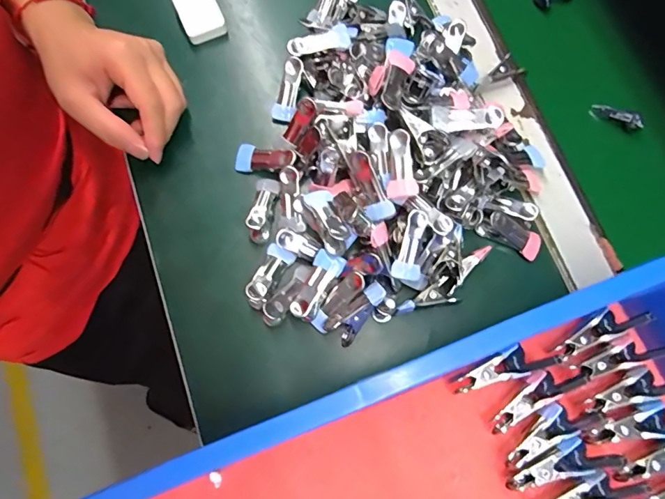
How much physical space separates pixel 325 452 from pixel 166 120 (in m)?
0.273

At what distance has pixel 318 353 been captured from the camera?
1.146 ft

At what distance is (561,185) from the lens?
1.220 ft

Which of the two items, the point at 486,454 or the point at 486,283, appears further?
the point at 486,283

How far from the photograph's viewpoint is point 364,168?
32.3 cm

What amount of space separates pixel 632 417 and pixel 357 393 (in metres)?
0.184

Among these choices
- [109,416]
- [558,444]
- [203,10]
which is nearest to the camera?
[558,444]

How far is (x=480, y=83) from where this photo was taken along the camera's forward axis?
1.215 ft

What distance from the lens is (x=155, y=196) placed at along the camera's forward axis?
1.187ft

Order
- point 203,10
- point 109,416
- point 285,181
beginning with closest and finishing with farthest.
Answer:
point 285,181 → point 203,10 → point 109,416

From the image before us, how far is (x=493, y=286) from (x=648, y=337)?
0.348ft

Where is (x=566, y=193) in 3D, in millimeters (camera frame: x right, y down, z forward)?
(194, -47, 369)

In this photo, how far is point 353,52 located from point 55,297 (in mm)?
366

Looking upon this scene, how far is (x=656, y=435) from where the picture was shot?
0.936 feet

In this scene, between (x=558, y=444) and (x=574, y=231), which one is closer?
(x=558, y=444)

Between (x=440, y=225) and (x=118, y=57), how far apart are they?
0.860ft

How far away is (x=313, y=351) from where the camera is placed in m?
0.350

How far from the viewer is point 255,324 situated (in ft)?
1.168

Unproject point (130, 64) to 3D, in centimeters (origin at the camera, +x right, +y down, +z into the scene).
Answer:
(-14.8, -13.6, 32.6)

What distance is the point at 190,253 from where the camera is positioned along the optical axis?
36.1 cm

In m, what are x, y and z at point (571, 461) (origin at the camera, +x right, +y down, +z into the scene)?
(0.153, 0.136, 0.285)

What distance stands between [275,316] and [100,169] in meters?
0.266

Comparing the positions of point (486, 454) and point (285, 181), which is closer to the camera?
point (486, 454)
